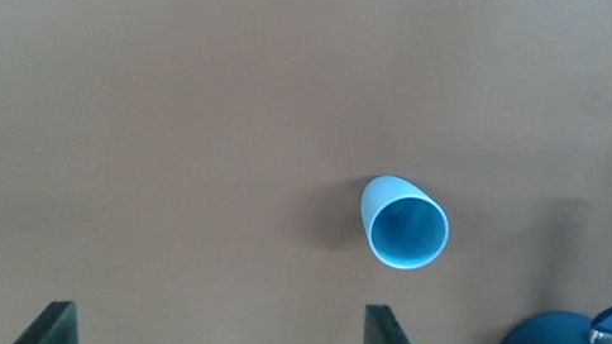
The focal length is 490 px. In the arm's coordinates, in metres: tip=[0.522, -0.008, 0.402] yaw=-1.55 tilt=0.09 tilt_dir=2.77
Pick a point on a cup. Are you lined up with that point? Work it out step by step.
Cup: at (405, 224)
Spot straight below the gripper: (256, 119)
Offset right in the picture ~ 0.167 m
Offset up in the picture ~ -0.116 m
Picture right, in the arm's axes = (cos(yaw), sin(yaw)) = (cos(-1.55), sin(-1.55)) = (0.021, -1.000)
Picture up, in the arm's axes = (-sin(yaw), cos(yaw)) = (1.000, 0.021)
Move = offset right * picture right + offset up * picture up = 0.167 * (0.021, -1.000) + (-0.116) * (1.000, 0.021) = (-0.112, -0.169) m
Target = tip + move = (0.522, -0.008) + (-0.112, -0.169) = (0.410, -0.177) m
Distance to move = sqrt((-0.112)**2 + (-0.169)**2) = 0.203 m
Lined up (within 0.02 m)? 0.203 >= 0.02, so no
